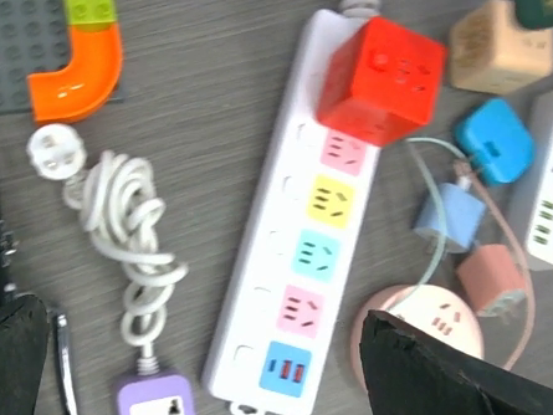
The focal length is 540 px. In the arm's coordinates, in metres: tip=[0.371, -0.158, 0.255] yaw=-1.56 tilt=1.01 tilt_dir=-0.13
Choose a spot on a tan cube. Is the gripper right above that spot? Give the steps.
Tan cube: pixel (503, 55)
Spot straight below the gripper: (136, 316)
Offset right in the image ≈ 0.275 m
Offset up in the image ≈ 0.201 m
Image right, in the arm's axes = (cos(yaw), sin(yaw)) = (cos(-1.56), sin(-1.56)) = (0.011, -1.000)
Image up, in the arm's axes = (-sin(yaw), cos(yaw)) = (1.000, 0.011)
Move = offset right × image right + offset up × image up = 0.275 × (0.011, -1.000) + 0.201 × (1.000, 0.011) = (0.204, -0.273) m
Target = tip + move = (0.371, -0.158) + (0.204, -0.273) = (0.575, -0.431) m
Length of the move = √(0.204² + (-0.273)²) = 0.341 m
Lined up (within 0.02 m)? 0.341 ≥ 0.02, so no
